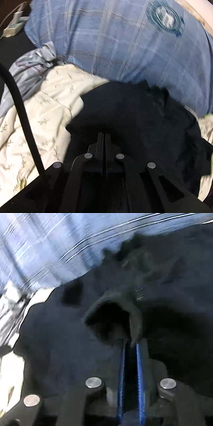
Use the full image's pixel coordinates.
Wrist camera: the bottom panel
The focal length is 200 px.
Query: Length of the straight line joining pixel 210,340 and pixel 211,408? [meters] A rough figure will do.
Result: Approximately 0.16 m
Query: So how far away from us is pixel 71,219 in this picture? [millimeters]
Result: Approximately 403 mm
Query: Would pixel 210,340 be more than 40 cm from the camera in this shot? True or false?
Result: False
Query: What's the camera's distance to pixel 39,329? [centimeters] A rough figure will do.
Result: Approximately 38 cm
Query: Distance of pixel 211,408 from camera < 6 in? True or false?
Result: True
